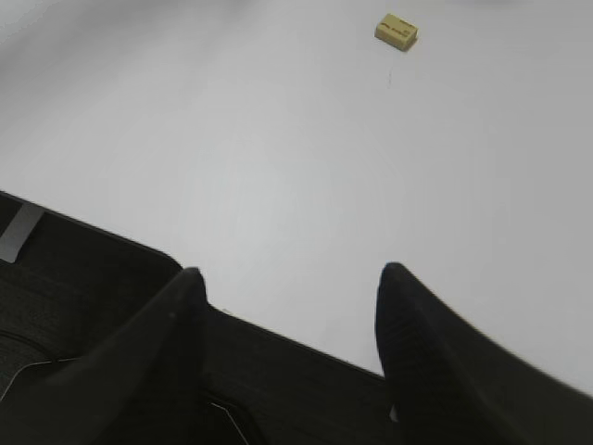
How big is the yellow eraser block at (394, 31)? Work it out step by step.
Real size ≈ 3.5 cm
Edges: (379, 23), (414, 42)
Size in pixels = √((414 − 379)² + (42 − 23)²) = 40 px
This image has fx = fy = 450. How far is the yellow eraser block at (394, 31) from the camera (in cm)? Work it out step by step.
Distance = focal length × real size ÷ size in pixels = 450 × 3.5 ÷ 40 = 39.4 cm
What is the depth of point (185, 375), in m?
0.10
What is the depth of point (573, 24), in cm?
40.7
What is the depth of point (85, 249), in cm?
106.5
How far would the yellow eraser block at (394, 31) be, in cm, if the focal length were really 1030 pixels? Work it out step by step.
Distance = focal length × real size ÷ size in pixels = 1030 × 3.5 ÷ 40 = 90.1 cm
